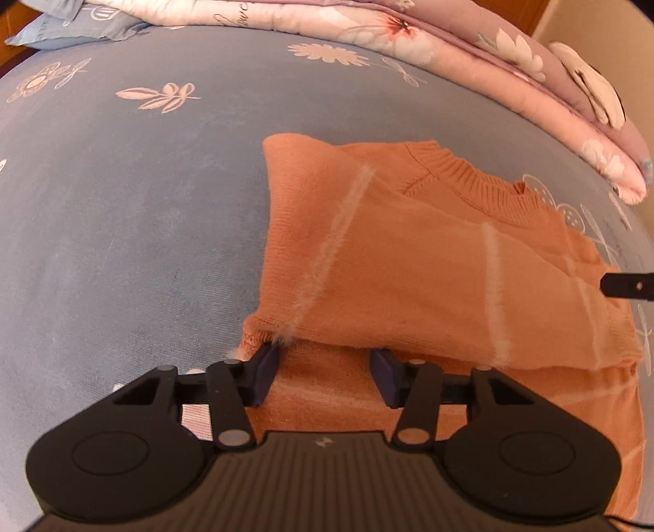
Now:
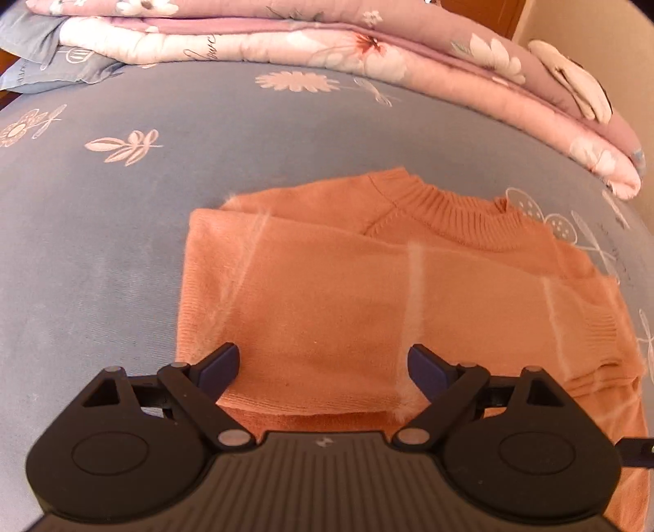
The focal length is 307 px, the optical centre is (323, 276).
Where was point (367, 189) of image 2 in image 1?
[404, 156]
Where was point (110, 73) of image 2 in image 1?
[136, 31]
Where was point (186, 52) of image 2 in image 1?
[216, 17]
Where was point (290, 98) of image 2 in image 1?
[323, 68]
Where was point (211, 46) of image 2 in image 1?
[243, 13]
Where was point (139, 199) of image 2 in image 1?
[178, 144]
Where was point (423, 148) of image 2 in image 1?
[449, 128]
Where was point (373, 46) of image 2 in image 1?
[403, 29]
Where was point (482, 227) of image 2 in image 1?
[504, 203]
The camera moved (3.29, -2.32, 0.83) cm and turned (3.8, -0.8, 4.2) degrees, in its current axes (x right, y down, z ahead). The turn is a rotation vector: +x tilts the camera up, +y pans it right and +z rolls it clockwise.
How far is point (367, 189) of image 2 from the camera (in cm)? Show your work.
In image 1: (404, 156)
Lens distortion: too large to triangulate
Depth ≈ 26.4 cm
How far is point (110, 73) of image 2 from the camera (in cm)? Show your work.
In image 1: (136, 31)
Lens distortion: too large to triangulate
Depth ≈ 45.4 cm
